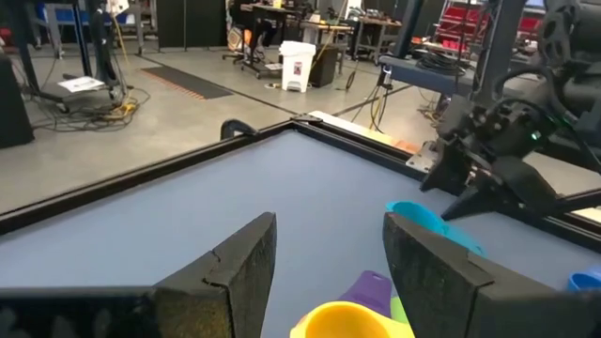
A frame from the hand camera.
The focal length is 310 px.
Distance from the claw tips to the purple measuring cup at (370, 291) is estimated at nineteen centimetres.
The lateral offset of the blue cup at (430, 217) from the gripper fingertips is seventeen centimetres to the right.
Along the gripper's pointing direction, the blue cup at (430, 217) lies ahead of the fingertips by twenty-nine centimetres.
